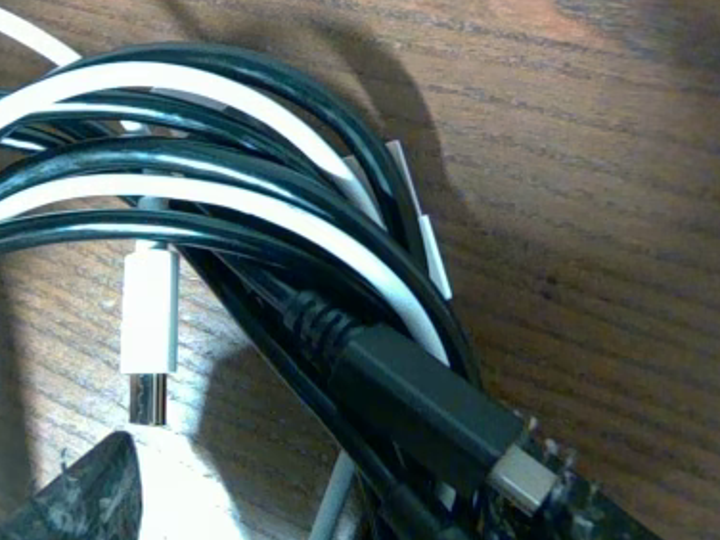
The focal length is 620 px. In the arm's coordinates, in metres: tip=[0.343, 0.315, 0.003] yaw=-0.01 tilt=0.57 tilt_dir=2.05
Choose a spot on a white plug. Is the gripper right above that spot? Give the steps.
White plug: pixel (148, 320)
Spot straight below the gripper: (310, 483)
Offset right in the image: about -0.017 m
Offset up in the image: about 0.027 m
Image right, in the arm's axes = (cos(yaw), sin(yaw)) = (cos(-0.01), sin(-0.01)) = (1.000, -0.010)
Image up, in the arm's axes = (-sin(yaw), cos(yaw)) = (0.010, 1.000)
Move = offset right * image right + offset up * image up = -0.017 * (1.000, -0.010) + 0.027 * (0.010, 1.000) = (-0.017, 0.027) m
Target = tip + move = (0.343, 0.315) + (-0.017, 0.027) = (0.326, 0.342) m
Distance to move = sqrt((-0.017)^2 + 0.027^2) = 0.032 m
Lined up (within 0.02 m)? 0.032 >= 0.02, so no
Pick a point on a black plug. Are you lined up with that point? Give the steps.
Black plug: pixel (426, 399)
Spot straight below the gripper: (310, 483)
Offset right in the image: about 0.022 m
Offset up in the image: about 0.018 m
Image right, in the arm's axes = (cos(yaw), sin(yaw)) = (cos(-0.01), sin(-0.01)) = (1.000, -0.010)
Image up, in the arm's axes = (-sin(yaw), cos(yaw)) = (0.010, 1.000)
Move = offset right * image right + offset up * image up = 0.022 * (1.000, -0.010) + 0.018 * (0.010, 1.000) = (0.022, 0.018) m
Target = tip + move = (0.343, 0.315) + (0.022, 0.018) = (0.365, 0.333) m
Distance to move = sqrt(0.022^2 + 0.018^2) = 0.028 m
Lined up (within 0.02 m)? 0.028 >= 0.02, so no
